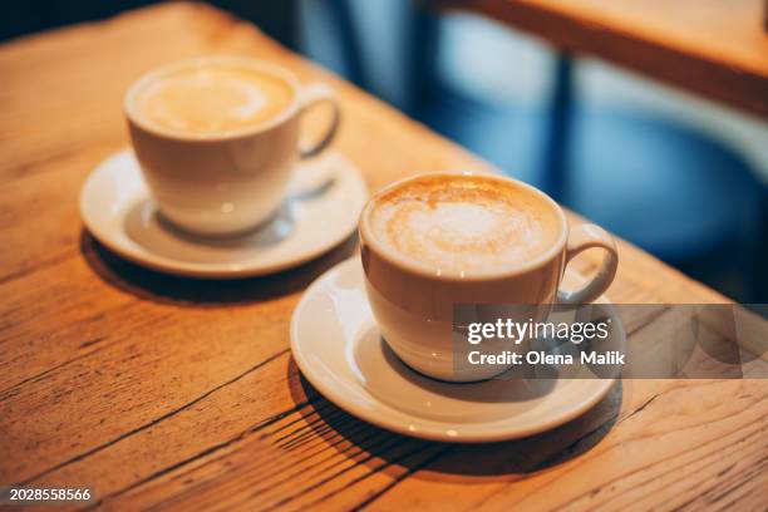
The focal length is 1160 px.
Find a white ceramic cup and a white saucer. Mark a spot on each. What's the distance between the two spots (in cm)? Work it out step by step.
White ceramic cup: pixel (439, 291), depth: about 51.2 cm
White saucer: pixel (409, 393), depth: about 54.0 cm
Gap across the image: about 5.0 cm
Depth gap = 54.0 - 51.2 = 2.8 cm
Straight-line distance = sqrt(gap across the image^2 + depth gap^2) = sqrt(5.0^2 + 2.8^2) = 5.7 cm
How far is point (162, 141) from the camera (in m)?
0.630
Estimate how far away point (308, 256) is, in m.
0.644
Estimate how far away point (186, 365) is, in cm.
58.2
